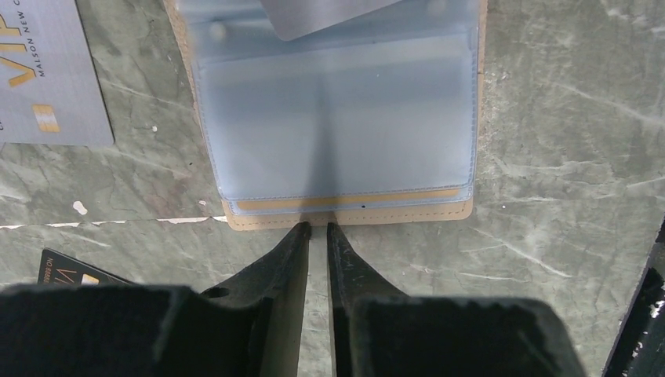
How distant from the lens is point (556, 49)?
11.3cm

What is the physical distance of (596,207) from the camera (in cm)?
13.8

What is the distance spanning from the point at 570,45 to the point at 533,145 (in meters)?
0.036

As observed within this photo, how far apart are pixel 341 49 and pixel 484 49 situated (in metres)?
0.049

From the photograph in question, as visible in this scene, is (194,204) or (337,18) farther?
(194,204)

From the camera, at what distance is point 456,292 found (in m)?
0.163

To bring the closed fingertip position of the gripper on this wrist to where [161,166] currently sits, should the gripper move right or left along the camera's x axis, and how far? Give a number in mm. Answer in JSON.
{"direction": "left", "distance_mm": 67}

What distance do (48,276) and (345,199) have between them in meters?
0.167

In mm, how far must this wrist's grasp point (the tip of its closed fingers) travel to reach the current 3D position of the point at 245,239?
36

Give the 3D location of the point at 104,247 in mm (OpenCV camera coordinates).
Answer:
(-113, 28, 167)

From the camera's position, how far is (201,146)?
13.9 cm

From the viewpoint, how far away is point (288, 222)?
14.7 centimetres

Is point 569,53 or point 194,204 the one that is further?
point 194,204

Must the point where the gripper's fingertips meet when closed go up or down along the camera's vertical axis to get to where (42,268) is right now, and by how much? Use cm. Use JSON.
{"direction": "down", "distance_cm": 2.3}

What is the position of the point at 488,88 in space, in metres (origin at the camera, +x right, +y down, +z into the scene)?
(0.056, -0.036, 0.120)

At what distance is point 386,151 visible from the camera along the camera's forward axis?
0.391 feet

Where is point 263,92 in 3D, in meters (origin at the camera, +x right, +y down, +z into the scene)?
(-0.023, -0.033, 0.115)

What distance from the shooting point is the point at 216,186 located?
14.7 centimetres

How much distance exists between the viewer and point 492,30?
0.367ft

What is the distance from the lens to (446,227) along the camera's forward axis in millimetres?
147

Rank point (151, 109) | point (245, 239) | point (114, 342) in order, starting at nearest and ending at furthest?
point (114, 342) → point (151, 109) → point (245, 239)

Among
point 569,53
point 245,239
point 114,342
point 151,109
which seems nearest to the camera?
point 114,342

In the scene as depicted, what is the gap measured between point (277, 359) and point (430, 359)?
0.049 m

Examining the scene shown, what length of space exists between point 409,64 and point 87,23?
0.115 metres

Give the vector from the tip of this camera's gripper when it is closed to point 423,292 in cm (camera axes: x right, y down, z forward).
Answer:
(5.1, 3.2, 1.5)

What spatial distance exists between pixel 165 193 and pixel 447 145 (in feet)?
0.393

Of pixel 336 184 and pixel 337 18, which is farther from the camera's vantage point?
pixel 336 184
